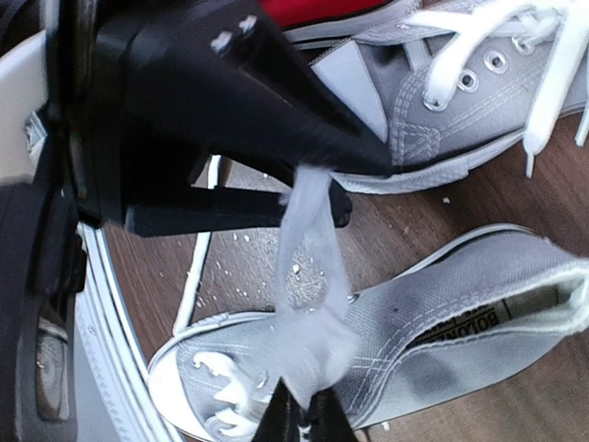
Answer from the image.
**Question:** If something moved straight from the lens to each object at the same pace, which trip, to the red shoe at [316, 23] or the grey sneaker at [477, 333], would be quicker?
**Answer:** The grey sneaker

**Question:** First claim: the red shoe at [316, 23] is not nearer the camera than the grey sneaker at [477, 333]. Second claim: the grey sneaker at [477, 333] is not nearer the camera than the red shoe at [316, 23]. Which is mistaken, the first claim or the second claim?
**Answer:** The second claim

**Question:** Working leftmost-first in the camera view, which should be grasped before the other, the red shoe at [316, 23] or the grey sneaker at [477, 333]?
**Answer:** The red shoe

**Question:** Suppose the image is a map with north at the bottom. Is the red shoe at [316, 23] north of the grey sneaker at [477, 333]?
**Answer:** No

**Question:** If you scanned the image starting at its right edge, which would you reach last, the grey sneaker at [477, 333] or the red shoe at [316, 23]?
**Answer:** The red shoe

